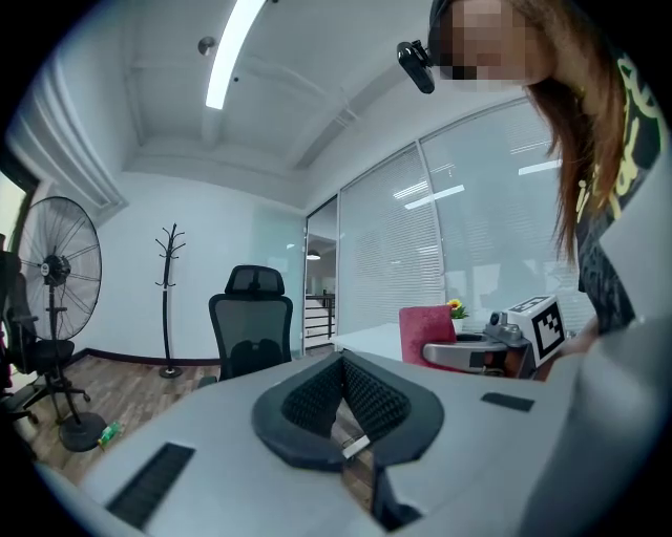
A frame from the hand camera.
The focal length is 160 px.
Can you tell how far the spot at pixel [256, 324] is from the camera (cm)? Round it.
around 90 centimetres

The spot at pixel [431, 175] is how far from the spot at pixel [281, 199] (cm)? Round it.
around 226 centimetres

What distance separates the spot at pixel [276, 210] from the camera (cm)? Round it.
around 239 centimetres

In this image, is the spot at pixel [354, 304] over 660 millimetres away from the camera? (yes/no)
yes

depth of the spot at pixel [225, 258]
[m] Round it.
around 1.85 metres

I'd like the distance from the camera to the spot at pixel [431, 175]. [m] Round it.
around 1.04 metres

